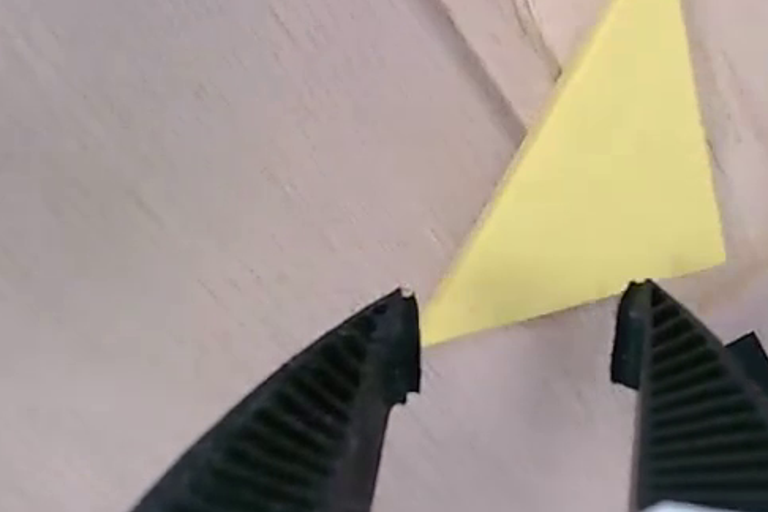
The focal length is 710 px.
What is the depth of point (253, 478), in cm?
8.7
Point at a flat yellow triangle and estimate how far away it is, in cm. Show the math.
Location: (596, 198)
Opposite edges: (531, 129), (725, 242)
Span in pixels = √((725 − 531)² + (242 − 129)²) = 225 px
Actual span ≈ 5.2 cm
Depth = focal length × actual span / span in pixels = 710 × 5.2 / 225 = 16.4 cm
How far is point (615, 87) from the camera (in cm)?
14.8
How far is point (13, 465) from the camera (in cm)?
18.7
